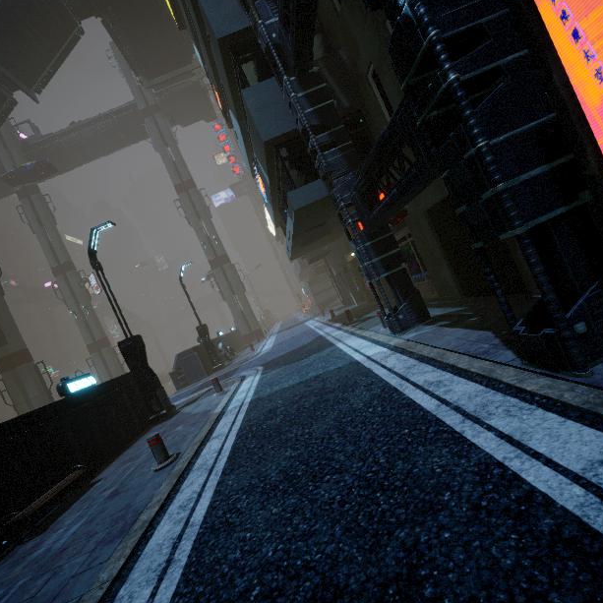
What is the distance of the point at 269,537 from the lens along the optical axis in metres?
2.67

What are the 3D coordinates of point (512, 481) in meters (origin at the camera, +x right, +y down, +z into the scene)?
(1.45, 1.24, 2.14)

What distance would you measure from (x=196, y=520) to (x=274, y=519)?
3.83ft

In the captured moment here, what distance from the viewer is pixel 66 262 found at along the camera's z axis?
33694 millimetres

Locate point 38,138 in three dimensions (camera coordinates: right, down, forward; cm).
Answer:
(-2937, -1826, 3548)

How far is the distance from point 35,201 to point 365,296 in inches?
1466

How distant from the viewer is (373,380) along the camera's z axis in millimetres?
5370

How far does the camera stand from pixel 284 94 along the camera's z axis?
781 centimetres

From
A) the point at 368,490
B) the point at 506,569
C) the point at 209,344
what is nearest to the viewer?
the point at 506,569

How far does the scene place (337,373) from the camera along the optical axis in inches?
267

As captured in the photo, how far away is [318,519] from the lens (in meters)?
2.62

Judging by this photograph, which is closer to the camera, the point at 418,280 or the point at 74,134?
the point at 418,280

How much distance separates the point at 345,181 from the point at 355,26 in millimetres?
3768

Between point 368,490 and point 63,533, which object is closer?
point 368,490

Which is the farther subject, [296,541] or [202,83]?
[202,83]

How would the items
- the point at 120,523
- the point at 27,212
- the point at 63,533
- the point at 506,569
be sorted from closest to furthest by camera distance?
1. the point at 506,569
2. the point at 120,523
3. the point at 63,533
4. the point at 27,212

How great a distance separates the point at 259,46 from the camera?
9044 millimetres

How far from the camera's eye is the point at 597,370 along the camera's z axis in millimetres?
2835

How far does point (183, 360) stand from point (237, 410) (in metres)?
12.5

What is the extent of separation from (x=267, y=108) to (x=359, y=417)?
8169mm

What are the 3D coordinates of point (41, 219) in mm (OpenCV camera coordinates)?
(-27672, -8699, 33718)

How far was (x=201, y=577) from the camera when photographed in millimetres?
2557

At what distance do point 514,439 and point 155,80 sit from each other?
123 feet
